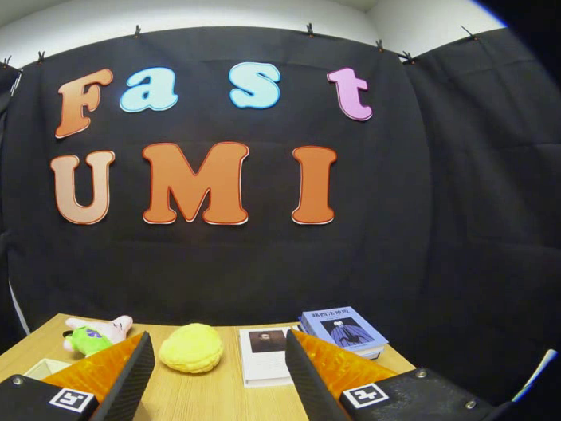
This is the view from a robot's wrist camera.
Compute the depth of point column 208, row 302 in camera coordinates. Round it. The picture puts point column 208, row 302 at a depth of 84 centimeters.
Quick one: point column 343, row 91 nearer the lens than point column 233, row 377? no
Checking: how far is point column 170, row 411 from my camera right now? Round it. Point column 170, row 411 sits 33 centimeters from the camera.
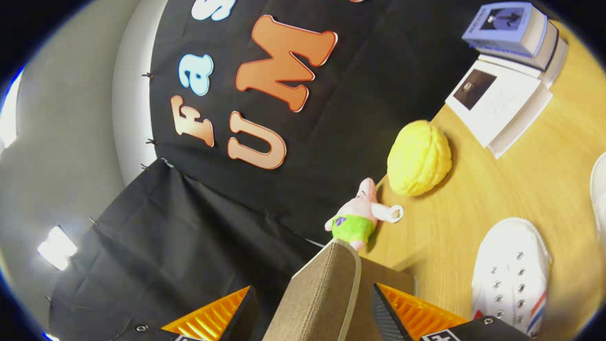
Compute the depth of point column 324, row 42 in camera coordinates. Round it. The picture puts point column 324, row 42 at a depth of 61 centimeters.
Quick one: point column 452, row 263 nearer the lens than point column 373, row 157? yes
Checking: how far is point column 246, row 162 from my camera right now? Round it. Point column 246, row 162 sits 106 centimeters from the camera.
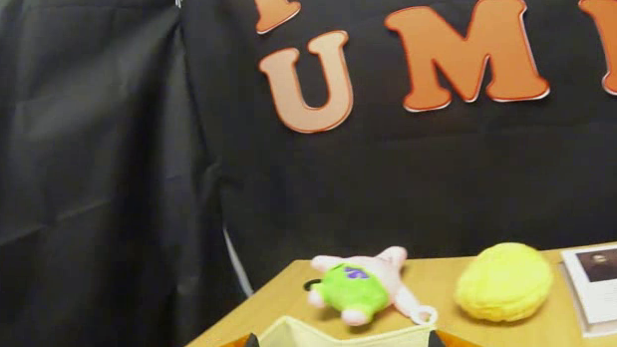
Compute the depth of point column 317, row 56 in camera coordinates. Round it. The picture puts point column 317, row 56 at a depth of 85 centimeters.
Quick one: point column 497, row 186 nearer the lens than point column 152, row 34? yes
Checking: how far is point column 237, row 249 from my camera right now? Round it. Point column 237, row 249 sits 111 centimeters from the camera.
